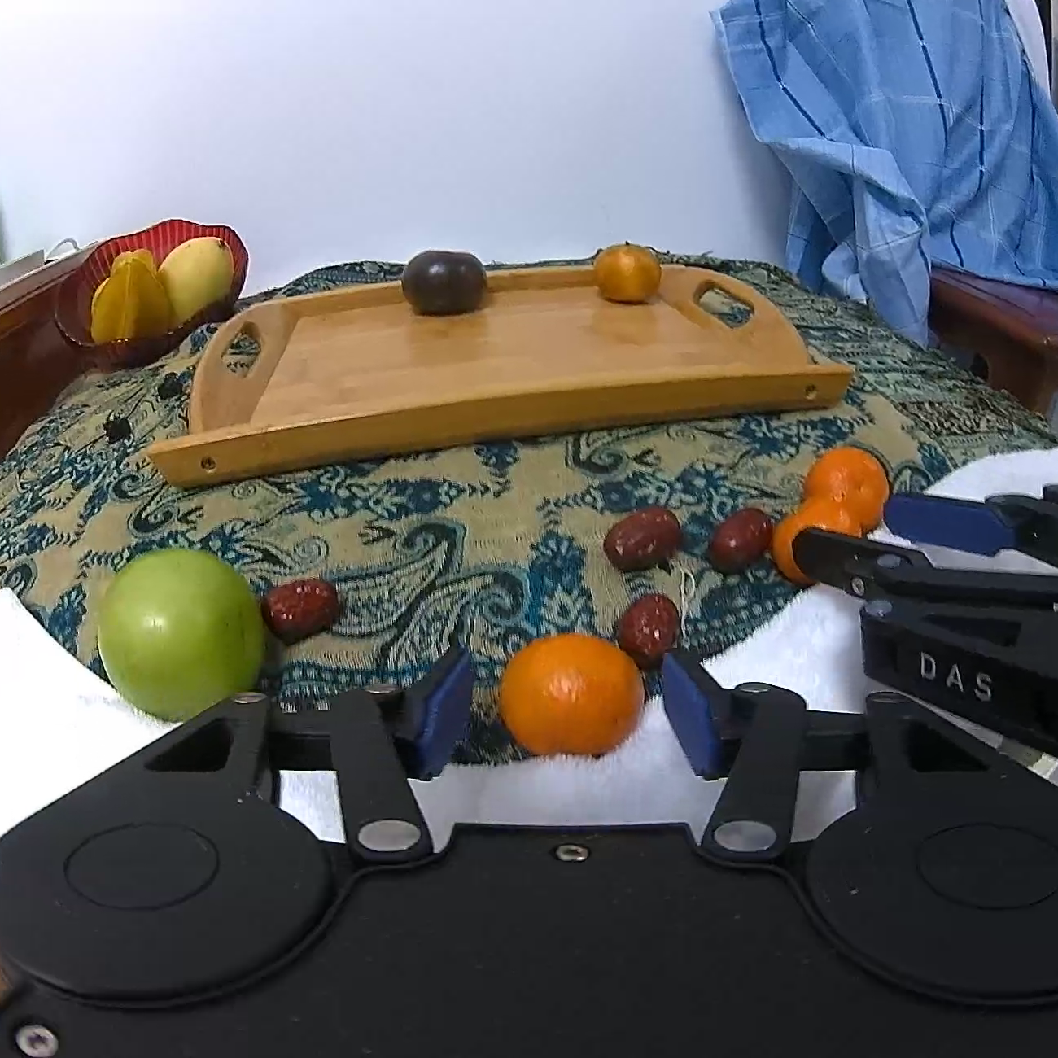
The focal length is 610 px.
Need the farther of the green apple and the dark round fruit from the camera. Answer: The dark round fruit lies farther out.
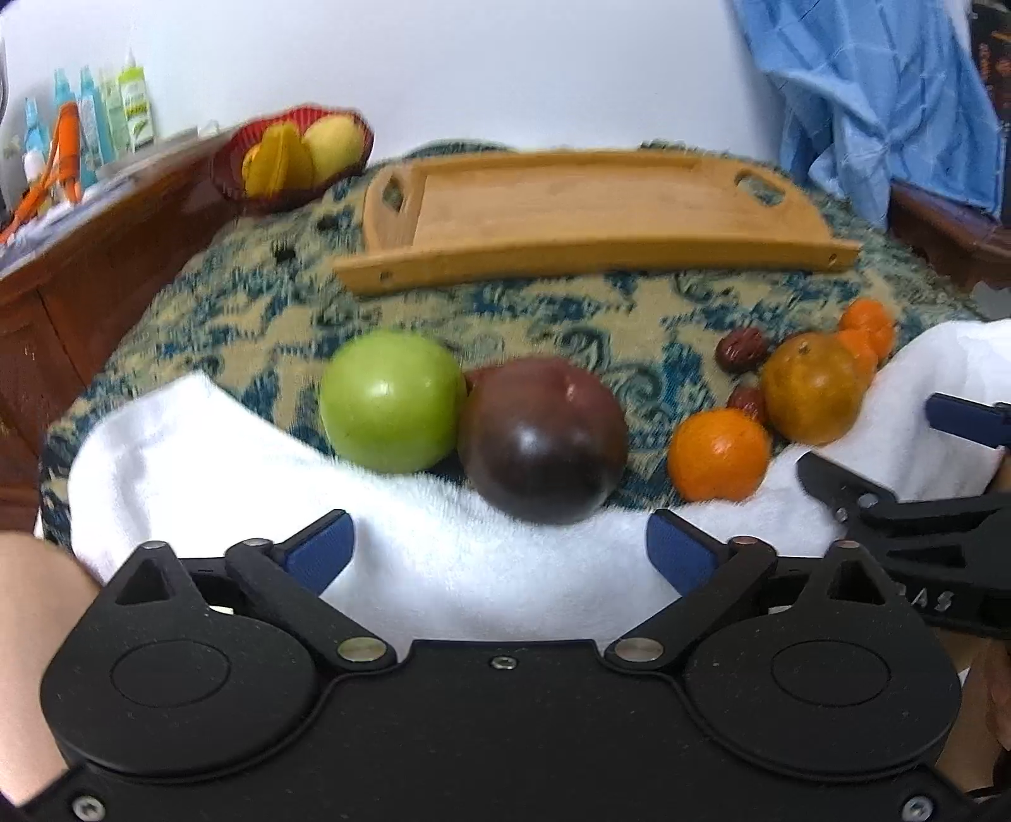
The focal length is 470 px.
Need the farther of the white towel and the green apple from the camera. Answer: The white towel lies farther out.
